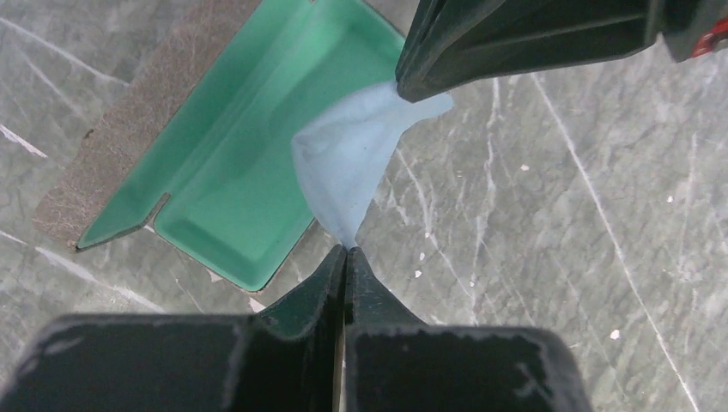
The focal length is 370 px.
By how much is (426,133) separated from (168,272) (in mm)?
166

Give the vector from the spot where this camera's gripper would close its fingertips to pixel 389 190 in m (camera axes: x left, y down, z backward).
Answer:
(-0.021, -0.028, -0.069)

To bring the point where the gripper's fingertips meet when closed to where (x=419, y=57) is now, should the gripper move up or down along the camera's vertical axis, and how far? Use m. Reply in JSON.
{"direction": "up", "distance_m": 0.068}

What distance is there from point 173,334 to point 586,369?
0.287 meters

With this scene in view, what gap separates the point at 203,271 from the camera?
0.676ft

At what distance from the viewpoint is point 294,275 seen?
214mm

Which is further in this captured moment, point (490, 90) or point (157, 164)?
point (490, 90)

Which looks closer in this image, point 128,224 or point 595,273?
point 128,224

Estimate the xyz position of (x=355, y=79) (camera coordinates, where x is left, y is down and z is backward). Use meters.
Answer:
(0.004, -0.073, -0.208)

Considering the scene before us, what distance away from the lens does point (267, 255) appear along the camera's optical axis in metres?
0.206

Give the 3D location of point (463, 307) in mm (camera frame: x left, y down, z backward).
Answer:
(-62, 62, -230)

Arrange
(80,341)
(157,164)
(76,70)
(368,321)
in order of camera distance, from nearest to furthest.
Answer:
(80,341), (368,321), (157,164), (76,70)

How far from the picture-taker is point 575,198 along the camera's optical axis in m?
0.236

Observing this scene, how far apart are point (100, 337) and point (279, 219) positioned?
6.90 inches

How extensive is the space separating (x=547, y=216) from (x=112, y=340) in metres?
0.245

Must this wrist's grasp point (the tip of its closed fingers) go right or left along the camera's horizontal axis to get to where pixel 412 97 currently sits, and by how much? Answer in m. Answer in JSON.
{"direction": "right", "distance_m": 0.025}

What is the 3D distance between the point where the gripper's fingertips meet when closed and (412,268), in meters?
0.085

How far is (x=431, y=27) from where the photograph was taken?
4.40 inches

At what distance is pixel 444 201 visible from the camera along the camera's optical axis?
0.733ft

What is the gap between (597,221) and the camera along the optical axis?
0.784 ft

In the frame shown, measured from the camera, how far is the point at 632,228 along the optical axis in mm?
243

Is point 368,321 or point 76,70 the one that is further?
point 76,70

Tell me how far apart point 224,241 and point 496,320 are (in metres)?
0.172

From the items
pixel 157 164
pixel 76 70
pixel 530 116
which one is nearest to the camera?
pixel 157 164

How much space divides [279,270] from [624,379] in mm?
244

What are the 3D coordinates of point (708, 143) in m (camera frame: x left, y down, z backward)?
(-0.233, -0.044, -0.248)

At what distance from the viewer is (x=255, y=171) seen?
0.204m
